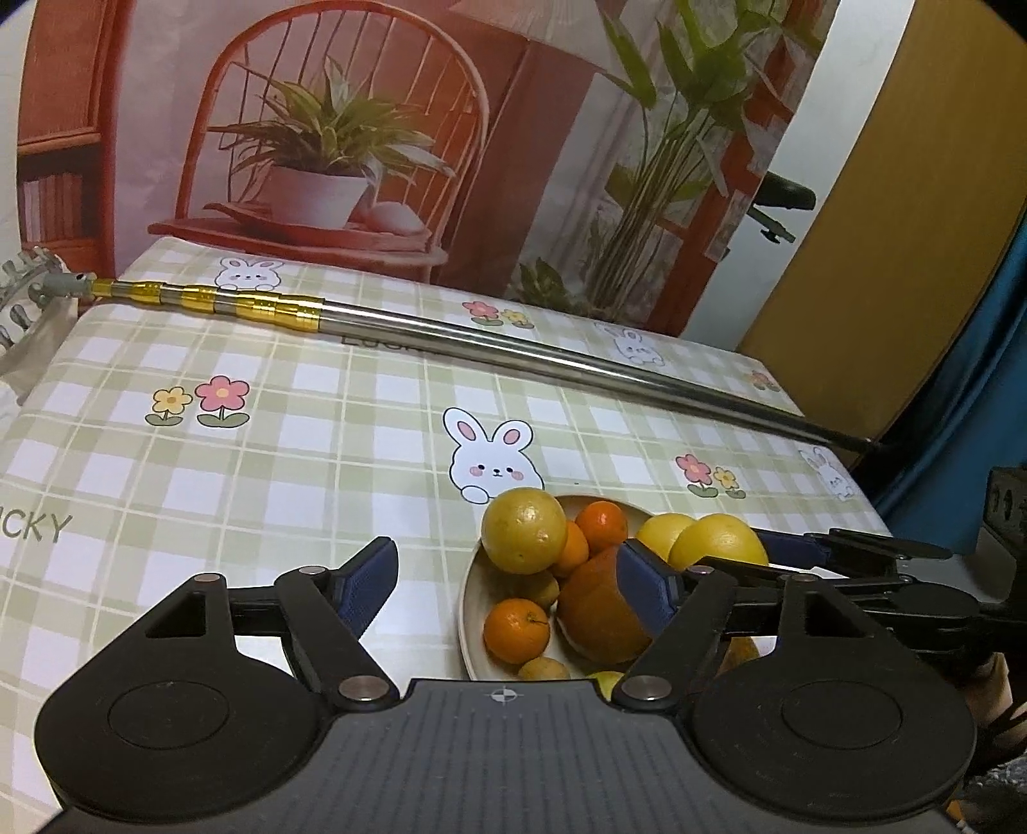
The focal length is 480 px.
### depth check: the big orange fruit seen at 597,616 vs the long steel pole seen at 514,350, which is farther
the long steel pole

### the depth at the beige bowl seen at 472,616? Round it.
0.24 meters

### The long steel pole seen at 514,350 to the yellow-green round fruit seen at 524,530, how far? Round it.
0.23 meters

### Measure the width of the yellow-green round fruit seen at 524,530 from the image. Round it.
0.05 meters

